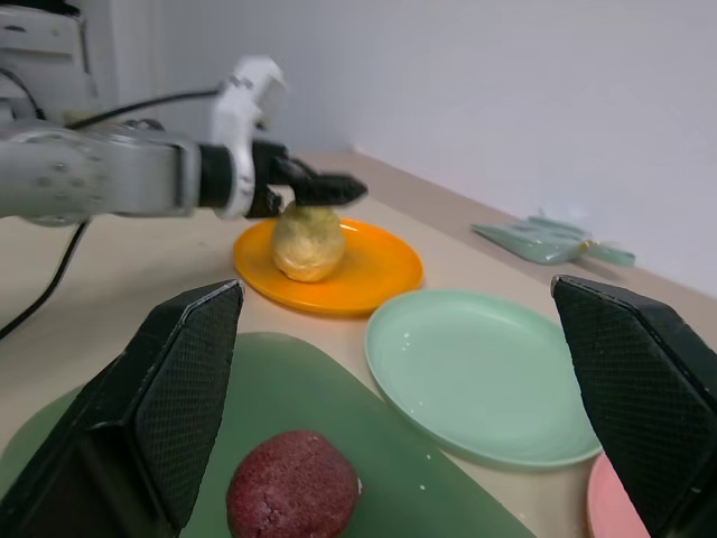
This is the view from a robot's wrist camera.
Prompt: What width must the gripper clear to close on the yellow pear?
a: 15.0 centimetres
b: 7.3 centimetres
Response: b

